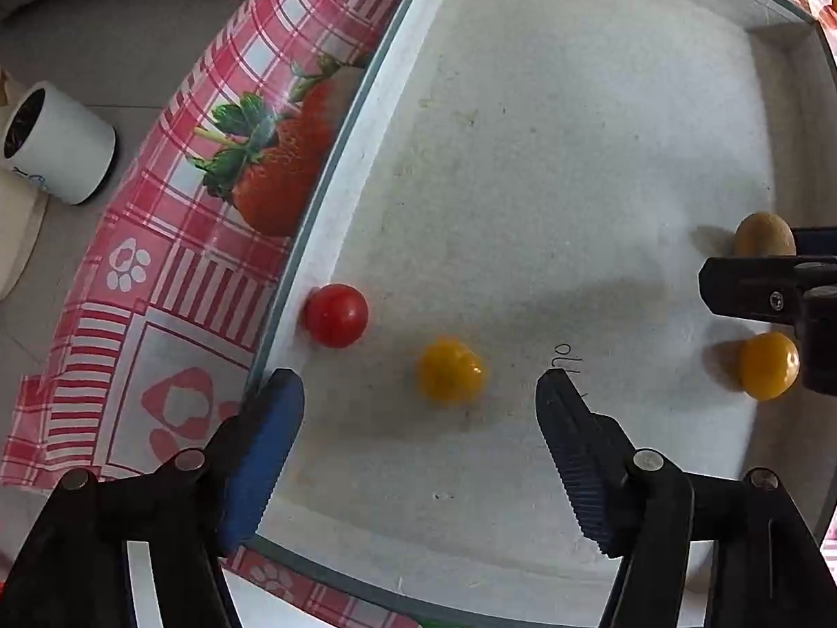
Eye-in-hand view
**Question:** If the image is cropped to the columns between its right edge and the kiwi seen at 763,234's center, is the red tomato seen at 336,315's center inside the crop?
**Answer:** No.

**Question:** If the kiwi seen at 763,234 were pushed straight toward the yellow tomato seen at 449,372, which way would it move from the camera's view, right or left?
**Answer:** Left.

